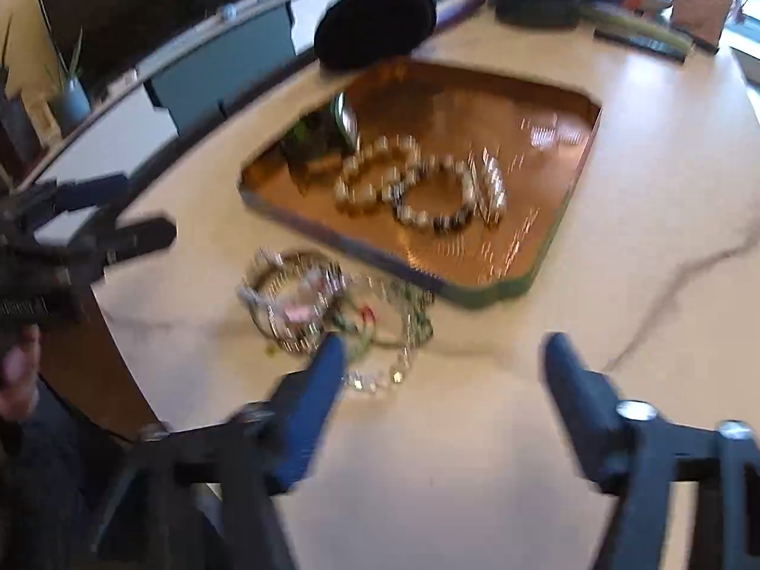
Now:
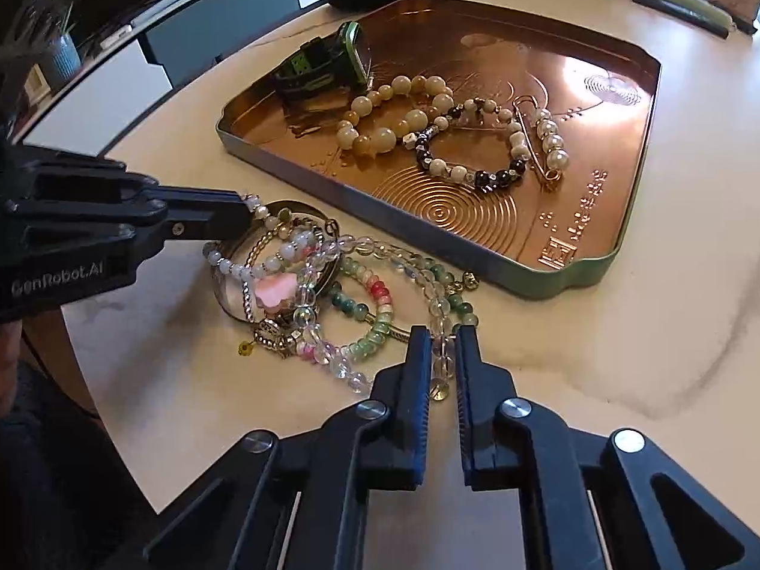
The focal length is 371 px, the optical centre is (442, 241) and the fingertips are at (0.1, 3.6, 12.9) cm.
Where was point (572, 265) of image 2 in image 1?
[500, 284]
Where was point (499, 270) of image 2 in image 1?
[449, 290]
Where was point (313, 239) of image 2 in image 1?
[322, 276]
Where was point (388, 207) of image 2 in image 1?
[372, 248]
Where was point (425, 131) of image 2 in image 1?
[398, 186]
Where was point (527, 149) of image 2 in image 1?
[474, 198]
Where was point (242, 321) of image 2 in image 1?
[270, 336]
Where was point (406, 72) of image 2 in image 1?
[385, 132]
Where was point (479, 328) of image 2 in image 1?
[436, 330]
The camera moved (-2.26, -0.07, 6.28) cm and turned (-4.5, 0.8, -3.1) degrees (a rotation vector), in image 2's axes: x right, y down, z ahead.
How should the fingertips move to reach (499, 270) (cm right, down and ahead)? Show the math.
Same point in image 1: (449, 290)
Lens distortion: small
Without the rotation = (449, 290) rotated by (4.5, -0.8, 3.1) degrees = (442, 261)
Parallax in x = 442 - 499 = -57 px
Pixels from centre = 442 - 442 = 0 px
Depth = (focal length × move right - pixels from centre × move ahead) / parallax = (371 × (-2.26) - 0 × 6.28) / (-57) = (-838.46 - 0) / (-57) = -838.46 / (-57) = 14.7 cm
Right of the camera = (x - centre x) × depth / focal length = (499 - 442) × 14.7 / 371 = 2.3 cm
Down from the camera = (y - centre y) × depth / focal length = (270 - 241) × 14.7 / 371 = 1.1 cm
From the fingertips = (right, down, depth) - fingertips = (2.3, 1.1, 14.7) - (0.1, 3.6, 12.9) = (2.2, -2.5, 1.8) cm
If I closed now, would that point be between the fingertips? no
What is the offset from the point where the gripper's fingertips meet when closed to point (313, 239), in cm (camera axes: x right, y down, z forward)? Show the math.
Same point in image 1: (322, 276)
Lens distortion: small
Without the rotation = (322, 276) rotated by (4.5, -0.8, 3.1) degrees = (316, 240)
Parallax in x = 316 - 313 = 3 px, too small to triangulate
Depth by eye ≈ 15.6 cm
Right of the camera ≈ -5.7 cm
Down from the camera ≈ -0.1 cm
From the fingertips = (right, down, depth) - fingertips = (-5.7, -0.1, 15.6) - (0.1, 3.6, 12.9) = (-5.8, -3.7, 2.7) cm
If I closed now, would that point be between the fingertips? no
